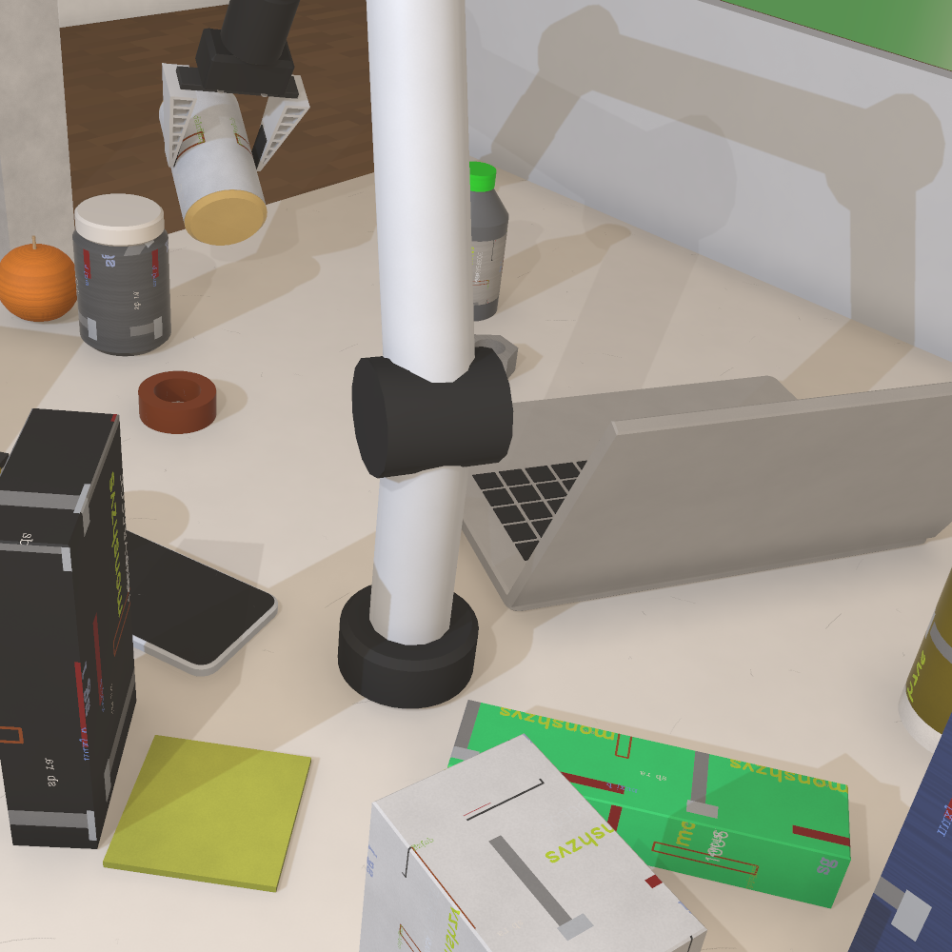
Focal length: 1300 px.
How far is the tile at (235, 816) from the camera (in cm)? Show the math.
Physical size: about 8.0 cm
Opposite edges: (128, 800), (294, 825)
Size in pixels = sqrt((294 - 128)^2 + (825 - 800)^2) = 168 px
Depth = focal length * physical size / size in pixels = 1300 * 8.0 / 168 = 61.9 cm
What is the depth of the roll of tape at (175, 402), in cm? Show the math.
Physical size: about 5.1 cm
Opposite edges: (139, 402), (215, 402)
Size in pixels = 215 - 139 = 76 px
Depth = focal length * physical size / size in pixels = 1300 * 5.1 / 76 = 87.2 cm
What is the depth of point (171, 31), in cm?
424.8
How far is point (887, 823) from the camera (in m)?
0.663
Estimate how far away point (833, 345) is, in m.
1.099
